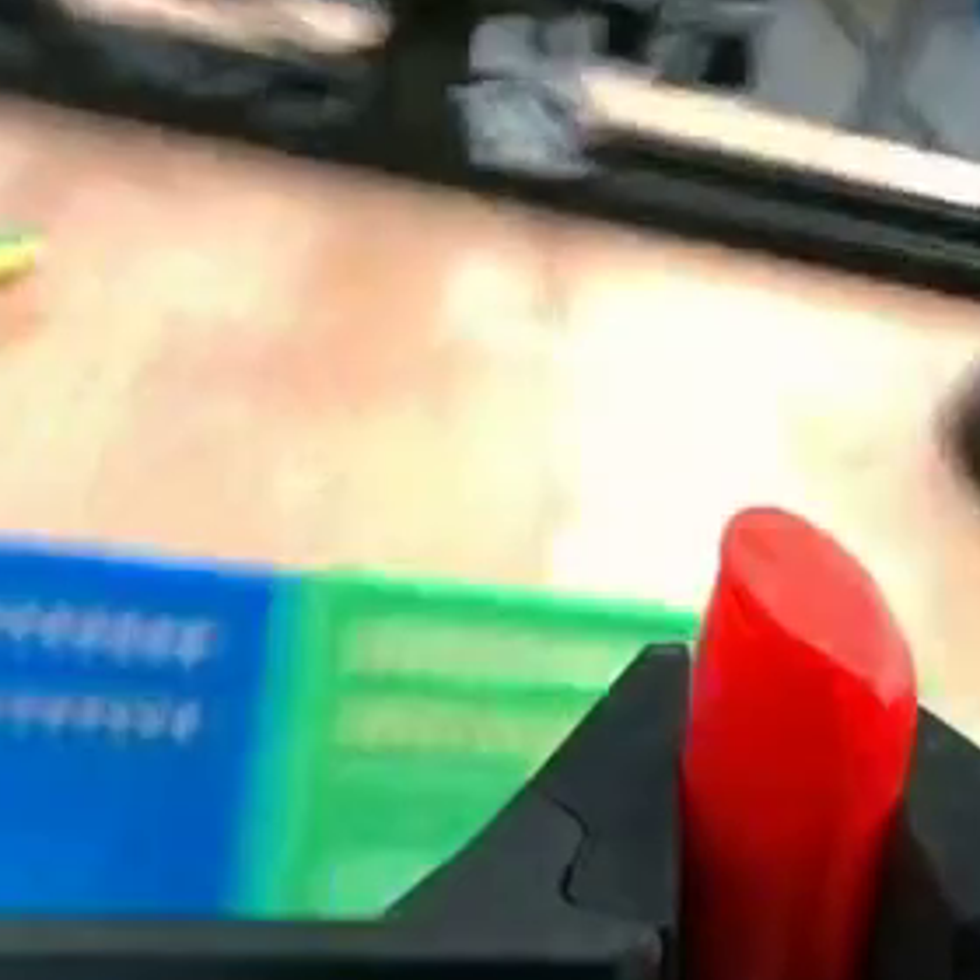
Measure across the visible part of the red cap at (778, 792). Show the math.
True span: about 1.3 cm
Endpoints: (684, 774), (890, 815)
Apparent span = sqrt((890 - 684)^2 + (815 - 774)^2) = 210 px
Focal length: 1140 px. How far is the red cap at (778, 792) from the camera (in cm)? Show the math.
Depth = focal length * true span / apparent span = 1140 * 1.3 / 210 = 7.1 cm
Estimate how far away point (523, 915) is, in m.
0.057
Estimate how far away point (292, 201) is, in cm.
48.3
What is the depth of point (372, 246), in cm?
47.5
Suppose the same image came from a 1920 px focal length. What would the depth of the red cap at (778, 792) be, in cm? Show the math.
Depth = focal length * true span / apparent span = 1920 * 1.3 / 210 = 11.9 cm
